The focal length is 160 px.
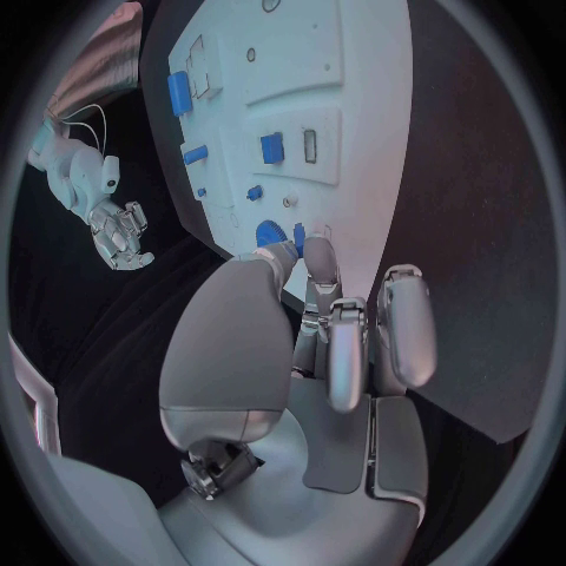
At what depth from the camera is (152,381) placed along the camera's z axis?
1.450 feet

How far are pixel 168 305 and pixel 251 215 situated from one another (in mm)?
677

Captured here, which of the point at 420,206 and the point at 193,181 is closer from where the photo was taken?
the point at 420,206

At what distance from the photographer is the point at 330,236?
165 millimetres

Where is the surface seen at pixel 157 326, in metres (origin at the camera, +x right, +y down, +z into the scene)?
(-0.585, 0.161, 0.581)

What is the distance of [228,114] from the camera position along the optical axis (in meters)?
0.154

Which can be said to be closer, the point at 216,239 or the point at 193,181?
the point at 193,181

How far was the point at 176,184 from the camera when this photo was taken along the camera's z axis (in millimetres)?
397

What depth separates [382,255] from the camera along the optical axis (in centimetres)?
13.9

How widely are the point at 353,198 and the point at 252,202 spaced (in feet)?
0.473

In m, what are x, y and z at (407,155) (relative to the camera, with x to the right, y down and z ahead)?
(0.091, -0.075, 0.082)

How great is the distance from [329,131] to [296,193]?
0.067 m

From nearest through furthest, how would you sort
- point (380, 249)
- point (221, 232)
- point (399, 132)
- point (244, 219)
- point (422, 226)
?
1. point (399, 132)
2. point (422, 226)
3. point (380, 249)
4. point (244, 219)
5. point (221, 232)

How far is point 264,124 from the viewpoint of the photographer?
133 mm

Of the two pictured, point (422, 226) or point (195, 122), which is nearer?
point (422, 226)

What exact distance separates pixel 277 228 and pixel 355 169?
0.118m

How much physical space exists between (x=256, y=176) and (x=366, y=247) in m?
0.148

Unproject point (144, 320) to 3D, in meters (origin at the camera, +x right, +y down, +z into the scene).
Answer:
(-0.696, 0.150, 0.597)

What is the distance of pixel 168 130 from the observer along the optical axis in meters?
0.271

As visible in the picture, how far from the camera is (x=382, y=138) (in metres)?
0.086

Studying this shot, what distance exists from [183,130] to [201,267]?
0.632 m

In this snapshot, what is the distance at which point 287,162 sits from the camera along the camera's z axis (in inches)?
5.56

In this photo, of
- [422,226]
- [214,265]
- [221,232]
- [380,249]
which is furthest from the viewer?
[214,265]
